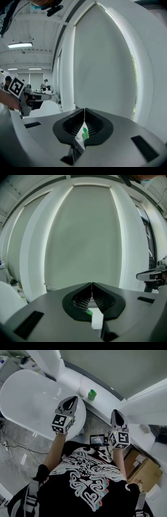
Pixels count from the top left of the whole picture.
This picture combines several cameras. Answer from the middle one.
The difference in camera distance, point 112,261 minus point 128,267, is 10.0 cm.
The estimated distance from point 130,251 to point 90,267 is 37.3 cm.
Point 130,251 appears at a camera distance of 31.2 cm.
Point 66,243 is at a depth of 48.6 cm.
